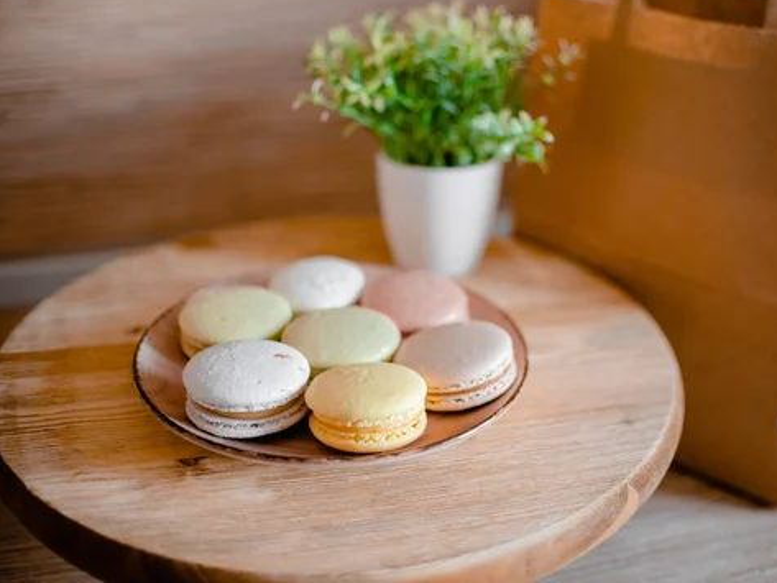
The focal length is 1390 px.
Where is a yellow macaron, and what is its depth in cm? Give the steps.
Pixel: (367, 408)
Edge pixels: (311, 409), (424, 404)
Span in the image = √((424 − 311)² + (409 − 404)²) = 113 px
True span ≈ 4.4 cm
Distance from the camera = focal length × true span / span in the image = 1390 × 4.4 / 113 = 54.1 cm
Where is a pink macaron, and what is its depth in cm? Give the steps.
Pixel: (418, 299)
Edge pixels: (363, 293), (468, 306)
Span in the image = √((468 − 363)² + (306 − 293)²) = 106 px
True span ≈ 4.8 cm
Distance from the camera = focal length × true span / span in the image = 1390 × 4.8 / 106 = 62.9 cm
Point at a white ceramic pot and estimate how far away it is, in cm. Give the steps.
Pixel: (437, 212)
Edge pixels: (378, 199), (491, 224)
Span in the image = √((491 − 378)² + (224 − 199)²) = 116 px
True span ≈ 5.7 cm
Distance from the camera = focal length × true span / span in the image = 1390 × 5.7 / 116 = 68.3 cm
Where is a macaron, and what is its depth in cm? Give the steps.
Pixel: (245, 388)
Edge pixels: (186, 394), (308, 381)
Span in the image = √((308 − 186)² + (394 − 381)²) = 123 px
True span ≈ 4.8 cm
Distance from the camera = focal length × true span / span in the image = 1390 × 4.8 / 123 = 54.2 cm
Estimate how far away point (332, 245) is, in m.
0.731
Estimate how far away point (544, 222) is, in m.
0.746
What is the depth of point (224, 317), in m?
0.599
